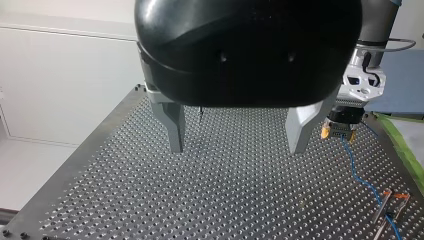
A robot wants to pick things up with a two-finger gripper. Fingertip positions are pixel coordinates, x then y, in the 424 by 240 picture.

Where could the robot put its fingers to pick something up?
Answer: [[375, 199], [394, 212]]

